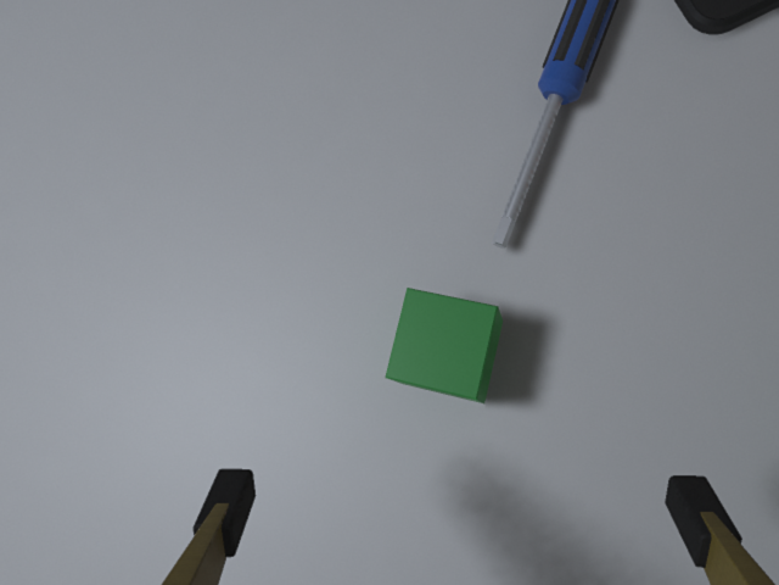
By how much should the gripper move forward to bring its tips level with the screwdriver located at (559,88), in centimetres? 11.8 centimetres.
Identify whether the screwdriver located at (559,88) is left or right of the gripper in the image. Right.
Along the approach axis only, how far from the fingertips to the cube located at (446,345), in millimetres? 59 millimetres.
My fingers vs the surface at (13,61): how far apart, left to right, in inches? Left: 7.8 inches.
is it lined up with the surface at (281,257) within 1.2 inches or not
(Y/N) N.
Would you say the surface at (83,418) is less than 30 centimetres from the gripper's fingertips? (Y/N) Y.
